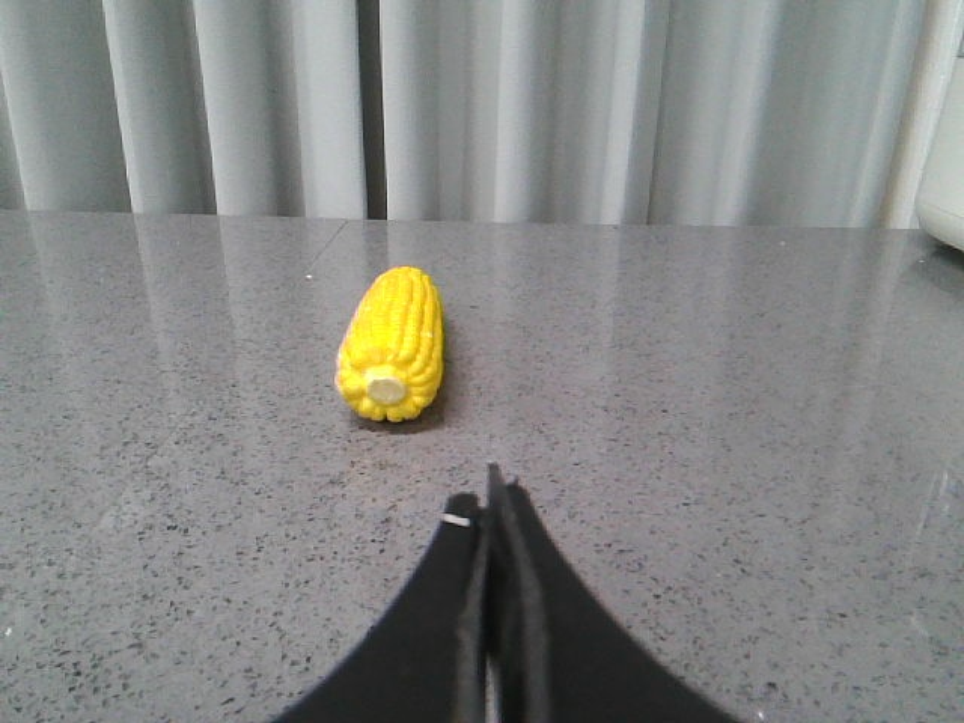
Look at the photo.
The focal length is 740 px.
Which way is the corn at (389, 354) from the fingertips, left or right, and how far?
Close to 45 millimetres left.
How far away along the pointing direction is the corn at (389, 354) from the gripper fingertips?
217 millimetres ahead.
